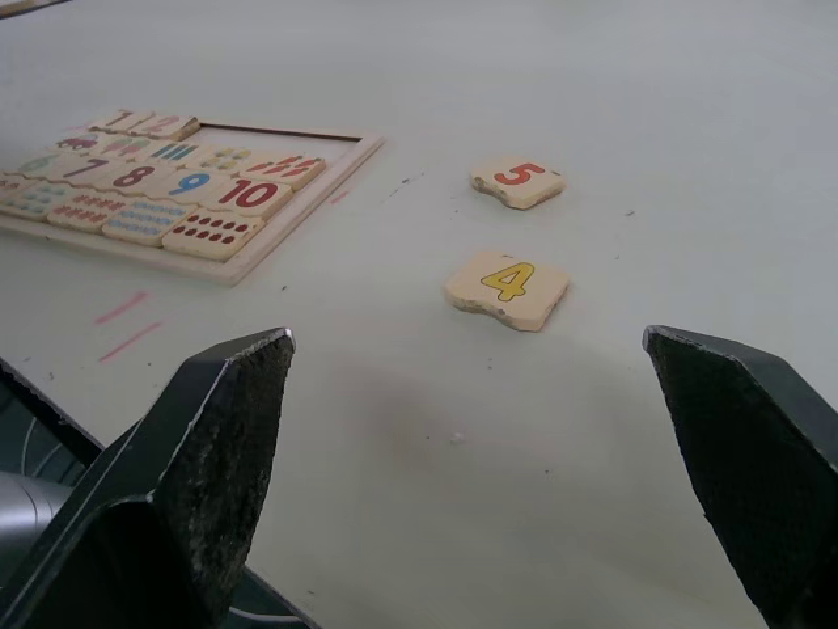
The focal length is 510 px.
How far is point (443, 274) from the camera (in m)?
0.184
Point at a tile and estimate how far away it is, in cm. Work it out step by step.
Location: (504, 287)
Edge pixels: (456, 272), (554, 305)
Span in the image = √((554 − 456)² + (305 − 272)²) = 103 px
Actual span ≈ 3.6 cm
Distance = focal length × actual span / span in the image = 510 × 3.6 / 103 = 17.8 cm
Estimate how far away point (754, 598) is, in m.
0.070
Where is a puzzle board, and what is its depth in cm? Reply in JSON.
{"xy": [121, 193], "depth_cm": 24.8}
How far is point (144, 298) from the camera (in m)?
0.191
